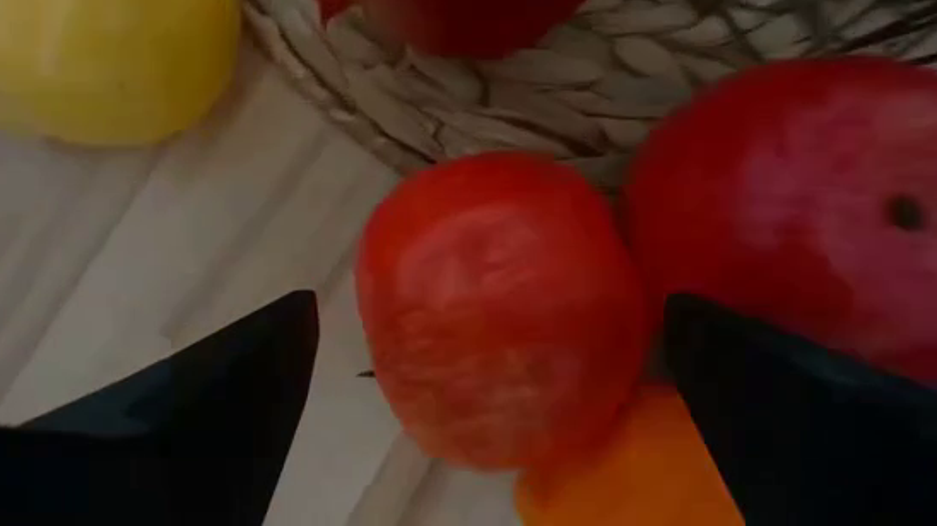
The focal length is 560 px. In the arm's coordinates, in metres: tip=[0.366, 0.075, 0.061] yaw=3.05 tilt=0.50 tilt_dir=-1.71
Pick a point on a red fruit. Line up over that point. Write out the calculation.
Red fruit: pixel (495, 304)
Going straight down, the gripper lands at: (499, 320)
Error right in the picture ≈ 0.000 m
Error up in the picture ≈ 0.003 m
Picture right, in the arm's axes = (cos(yaw), sin(yaw)) = (cos(3.05), sin(3.05)) = (-0.996, 0.091)
Picture up, in the arm's axes = (-sin(yaw), cos(yaw)) = (-0.091, -0.996)
Move = error right × picture right + error up × picture up = 0.000 × (-0.996, 0.091) + 0.003 × (-0.091, -0.996) = (0.000, -0.003) m
Goal = tip + move = (0.366, 0.075) + (0.000, -0.003) = (0.366, 0.072) m
Distance to move = √(0.000² + (-0.003)²) = 0.003 m
Lined up already (within 0.02 m)? 0.003 < 0.02, so yes
